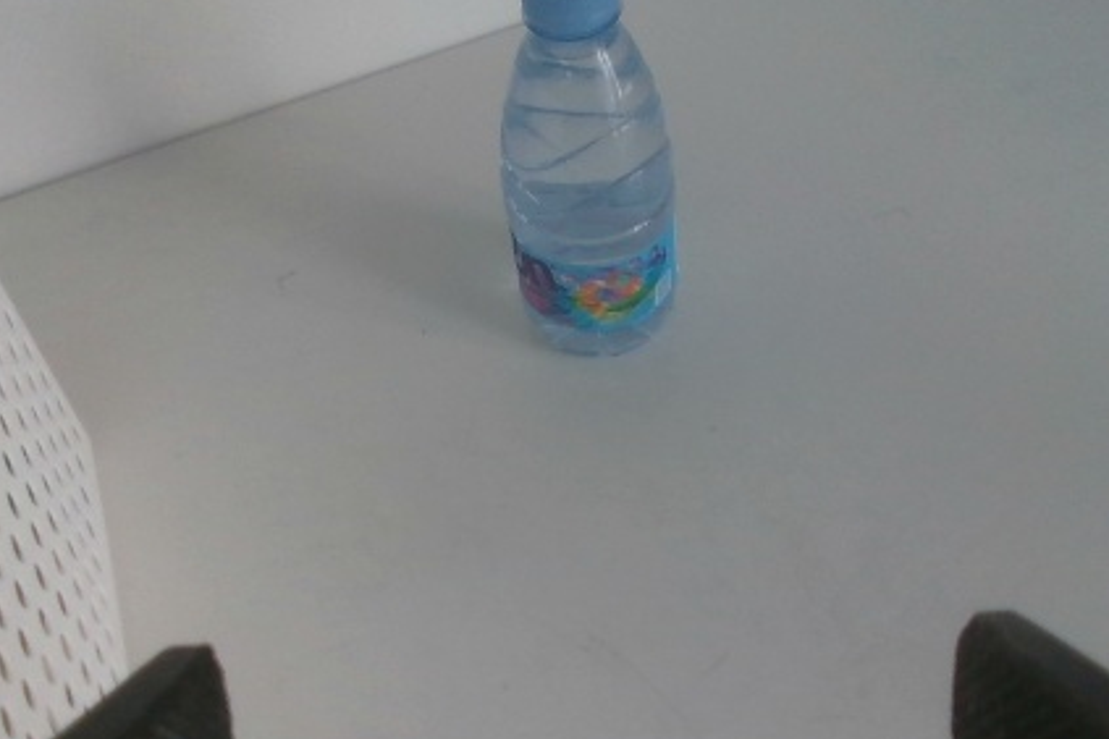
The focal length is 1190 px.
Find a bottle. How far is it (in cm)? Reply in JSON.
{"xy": [585, 148], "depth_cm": 41.0}
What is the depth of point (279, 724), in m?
0.410
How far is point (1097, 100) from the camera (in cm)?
55.3
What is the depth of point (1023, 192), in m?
0.523
